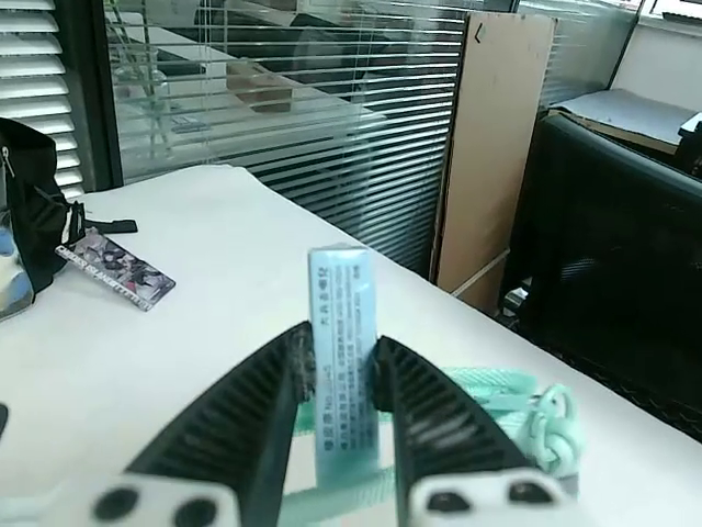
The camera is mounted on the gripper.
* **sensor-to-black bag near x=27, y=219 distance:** 0.412 m
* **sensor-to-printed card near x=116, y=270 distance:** 0.470 m
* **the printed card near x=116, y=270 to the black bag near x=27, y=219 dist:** 0.086 m
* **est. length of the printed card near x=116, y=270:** 0.092 m
